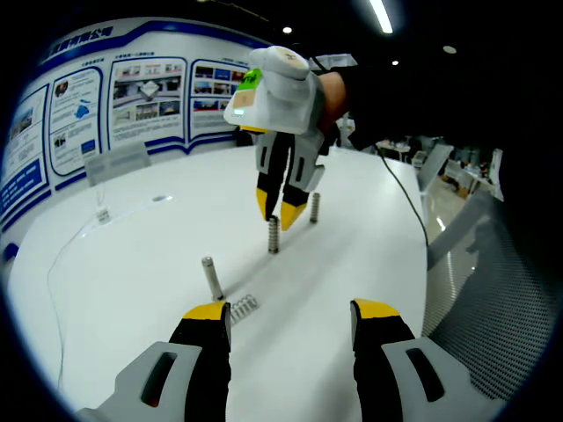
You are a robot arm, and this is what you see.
pixel of the loose spring:
(244, 306)
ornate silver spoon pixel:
Not in frame.
